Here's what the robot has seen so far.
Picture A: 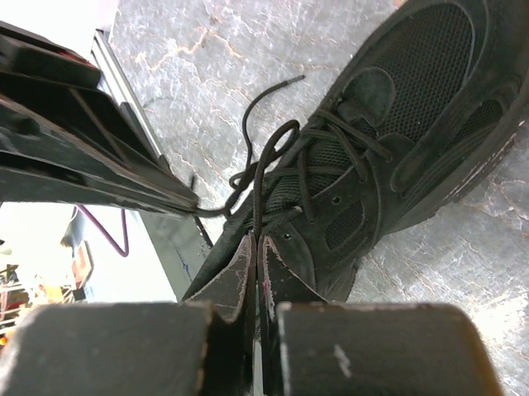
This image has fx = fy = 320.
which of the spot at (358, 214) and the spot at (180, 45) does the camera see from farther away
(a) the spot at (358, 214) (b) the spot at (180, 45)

(b) the spot at (180, 45)

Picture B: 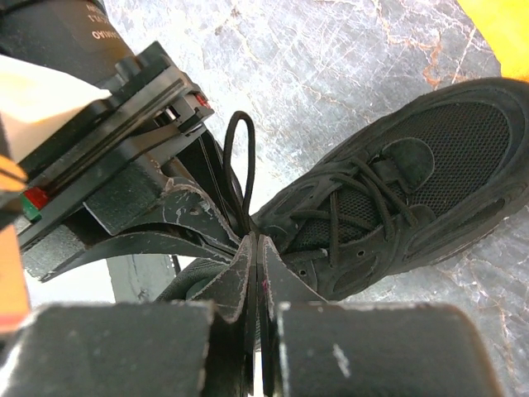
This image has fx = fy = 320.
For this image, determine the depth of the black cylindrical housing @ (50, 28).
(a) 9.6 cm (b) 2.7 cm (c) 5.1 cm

(a) 9.6 cm

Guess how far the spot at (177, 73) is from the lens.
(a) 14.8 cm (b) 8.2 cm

(b) 8.2 cm

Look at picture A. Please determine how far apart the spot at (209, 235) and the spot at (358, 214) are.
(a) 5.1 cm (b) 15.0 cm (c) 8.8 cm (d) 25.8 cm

(d) 25.8 cm

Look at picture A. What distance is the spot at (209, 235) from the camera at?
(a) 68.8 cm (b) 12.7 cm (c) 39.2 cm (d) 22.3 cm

(c) 39.2 cm

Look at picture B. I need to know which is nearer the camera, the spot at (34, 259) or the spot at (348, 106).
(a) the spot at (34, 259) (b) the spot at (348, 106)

(a) the spot at (34, 259)

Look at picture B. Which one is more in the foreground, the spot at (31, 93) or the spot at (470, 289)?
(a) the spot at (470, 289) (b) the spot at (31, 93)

(b) the spot at (31, 93)

